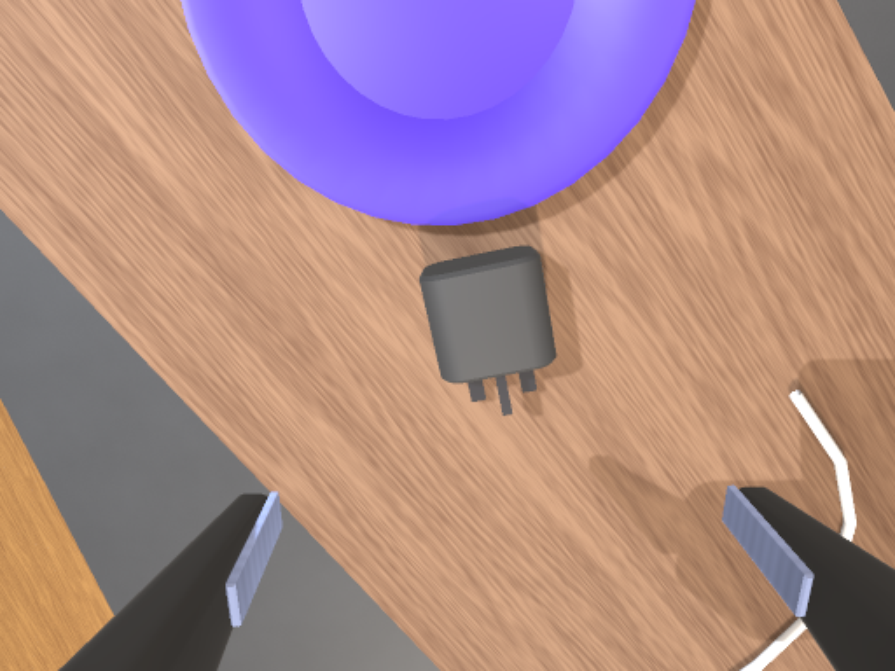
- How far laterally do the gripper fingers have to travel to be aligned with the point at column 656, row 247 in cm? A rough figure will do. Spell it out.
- Right eight centimetres.
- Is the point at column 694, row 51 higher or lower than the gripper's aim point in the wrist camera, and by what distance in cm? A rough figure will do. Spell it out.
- Up nine centimetres.
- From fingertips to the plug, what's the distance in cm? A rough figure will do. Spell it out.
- Twelve centimetres.
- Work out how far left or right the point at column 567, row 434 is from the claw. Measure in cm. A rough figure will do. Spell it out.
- Right five centimetres.
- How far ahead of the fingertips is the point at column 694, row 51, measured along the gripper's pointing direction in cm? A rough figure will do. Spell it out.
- Fifteen centimetres.
